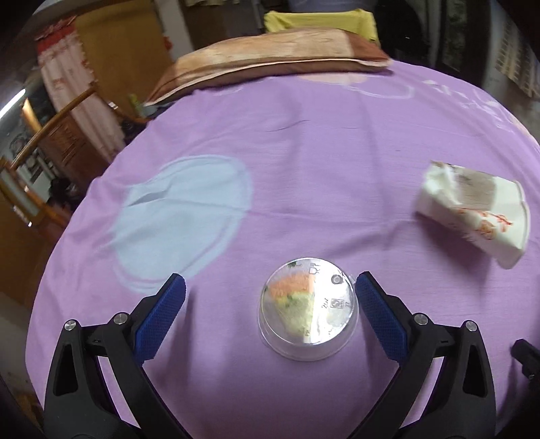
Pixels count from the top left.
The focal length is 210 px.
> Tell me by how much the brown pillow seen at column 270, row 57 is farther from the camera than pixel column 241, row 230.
About 201 mm
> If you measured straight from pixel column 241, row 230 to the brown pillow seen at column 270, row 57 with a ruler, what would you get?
About 400 mm
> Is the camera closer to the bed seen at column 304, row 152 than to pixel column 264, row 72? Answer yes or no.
Yes
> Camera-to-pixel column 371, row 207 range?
About 139 mm
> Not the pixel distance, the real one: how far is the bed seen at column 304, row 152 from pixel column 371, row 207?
About 82 mm
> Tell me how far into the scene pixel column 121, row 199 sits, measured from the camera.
About 196 mm
